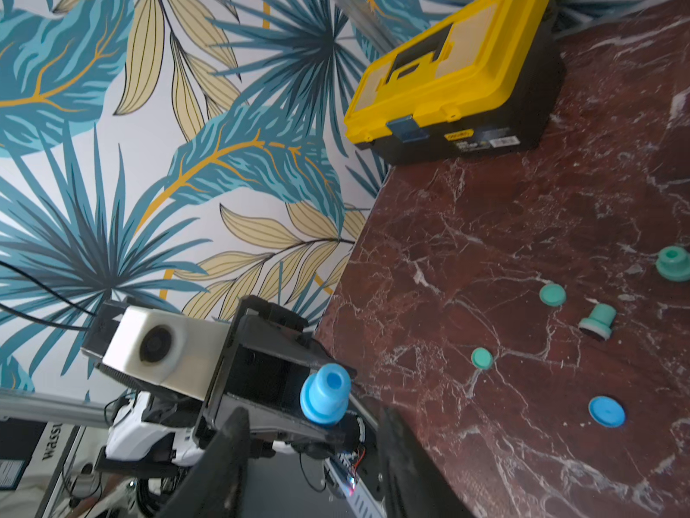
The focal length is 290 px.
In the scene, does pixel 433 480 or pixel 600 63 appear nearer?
pixel 433 480

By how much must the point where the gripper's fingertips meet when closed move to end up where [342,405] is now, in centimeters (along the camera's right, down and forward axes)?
(0.9, 2.1, 5.6)

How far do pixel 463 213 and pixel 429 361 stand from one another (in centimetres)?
25.5

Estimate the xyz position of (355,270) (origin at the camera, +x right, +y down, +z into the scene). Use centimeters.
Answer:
(2.1, 2.6, 72.9)

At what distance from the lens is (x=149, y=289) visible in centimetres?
57.8

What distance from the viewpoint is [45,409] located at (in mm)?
500

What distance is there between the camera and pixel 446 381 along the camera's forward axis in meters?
0.474

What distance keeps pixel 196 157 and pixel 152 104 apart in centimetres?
11.3

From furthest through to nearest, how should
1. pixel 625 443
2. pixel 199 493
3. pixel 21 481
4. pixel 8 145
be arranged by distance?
pixel 21 481 > pixel 8 145 > pixel 625 443 > pixel 199 493

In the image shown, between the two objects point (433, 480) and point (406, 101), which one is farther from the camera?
point (406, 101)

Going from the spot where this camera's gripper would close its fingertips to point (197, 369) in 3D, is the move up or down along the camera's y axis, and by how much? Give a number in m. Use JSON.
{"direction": "down", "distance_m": 0.020}

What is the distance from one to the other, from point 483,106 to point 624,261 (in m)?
0.246

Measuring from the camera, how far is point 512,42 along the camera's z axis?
1.343 feet

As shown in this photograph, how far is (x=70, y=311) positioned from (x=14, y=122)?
31.8 cm

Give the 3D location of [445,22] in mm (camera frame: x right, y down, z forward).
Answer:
(165, -369, 504)

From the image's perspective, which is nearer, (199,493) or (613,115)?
(199,493)

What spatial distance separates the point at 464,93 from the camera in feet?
1.437

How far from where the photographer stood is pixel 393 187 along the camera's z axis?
735 mm

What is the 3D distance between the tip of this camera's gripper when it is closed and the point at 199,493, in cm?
4.2

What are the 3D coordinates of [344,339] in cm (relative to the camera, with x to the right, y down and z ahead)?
(-0.5, 17.1, 67.0)

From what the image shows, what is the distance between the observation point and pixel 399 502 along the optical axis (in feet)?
0.247

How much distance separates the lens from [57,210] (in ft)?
1.524

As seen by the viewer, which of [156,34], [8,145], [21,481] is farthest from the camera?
[21,481]

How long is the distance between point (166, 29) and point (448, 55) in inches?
19.72

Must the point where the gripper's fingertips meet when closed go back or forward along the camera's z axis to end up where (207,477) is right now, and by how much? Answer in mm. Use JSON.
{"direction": "back", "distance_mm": 32}

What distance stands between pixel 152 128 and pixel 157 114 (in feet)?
0.087

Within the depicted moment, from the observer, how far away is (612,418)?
338 millimetres
